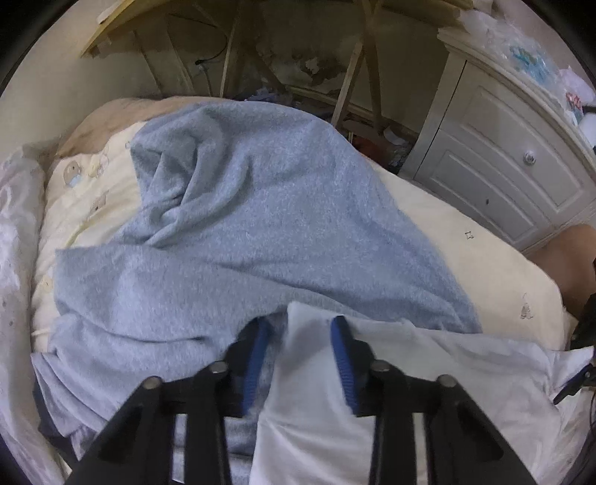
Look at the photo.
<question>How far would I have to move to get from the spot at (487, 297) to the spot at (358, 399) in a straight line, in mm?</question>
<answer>157</answer>
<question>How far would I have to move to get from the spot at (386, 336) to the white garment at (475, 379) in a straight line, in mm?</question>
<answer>91</answer>
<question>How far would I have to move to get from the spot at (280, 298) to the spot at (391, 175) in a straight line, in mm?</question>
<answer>145</answer>
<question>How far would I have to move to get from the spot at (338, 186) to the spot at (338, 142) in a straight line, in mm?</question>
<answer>38</answer>
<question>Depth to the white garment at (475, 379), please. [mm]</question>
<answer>116</answer>
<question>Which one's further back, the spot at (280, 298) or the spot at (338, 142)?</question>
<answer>spot at (338, 142)</answer>
